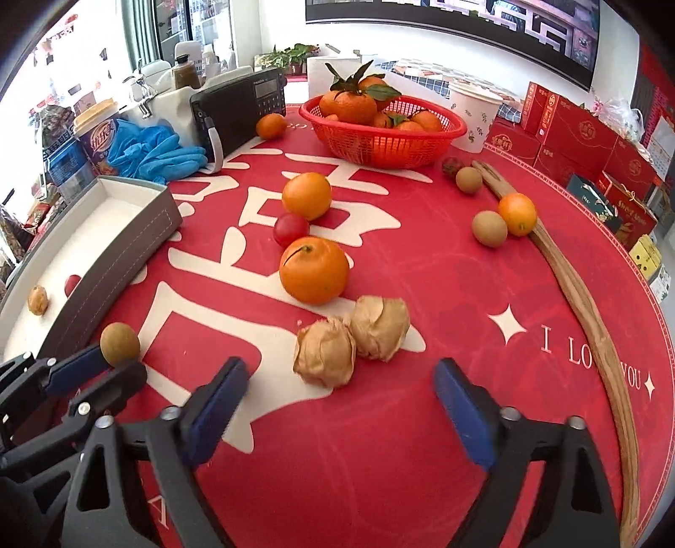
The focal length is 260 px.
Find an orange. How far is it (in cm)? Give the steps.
Location: (312, 267)
Endpoints: (280, 262), (347, 279)
Size in pixels = sqrt((347 - 280)**2 + (279 - 262)**2) = 69 px
Real size ~ 3.4 cm
Distance = focal length * real size / size in pixels = 260 * 3.4 / 69 = 12.8 cm
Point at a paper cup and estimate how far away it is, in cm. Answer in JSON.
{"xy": [474, 103], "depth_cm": 21.3}
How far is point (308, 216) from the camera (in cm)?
16.7
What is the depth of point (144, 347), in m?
0.122
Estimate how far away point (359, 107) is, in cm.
19.3
